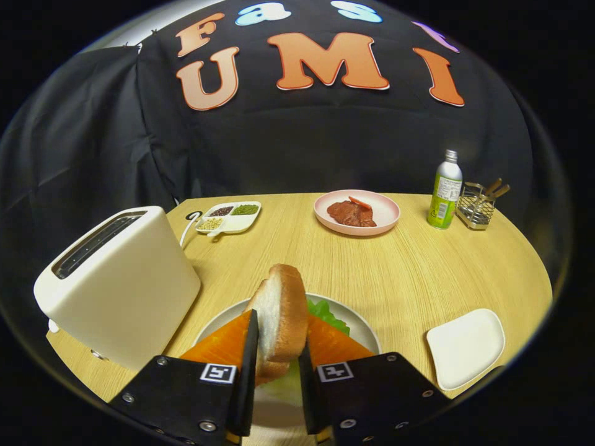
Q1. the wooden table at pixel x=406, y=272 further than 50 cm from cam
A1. No

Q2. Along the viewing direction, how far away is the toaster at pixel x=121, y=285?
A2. Maybe 13.0 cm.

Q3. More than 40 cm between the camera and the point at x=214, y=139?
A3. Yes

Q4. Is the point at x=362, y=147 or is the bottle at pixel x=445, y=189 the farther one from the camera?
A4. I'd go with the point at x=362, y=147.

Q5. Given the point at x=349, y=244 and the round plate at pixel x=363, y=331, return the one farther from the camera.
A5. That's the point at x=349, y=244.

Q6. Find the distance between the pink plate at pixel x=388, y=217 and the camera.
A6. It's roughly 46.5 cm from the lens.

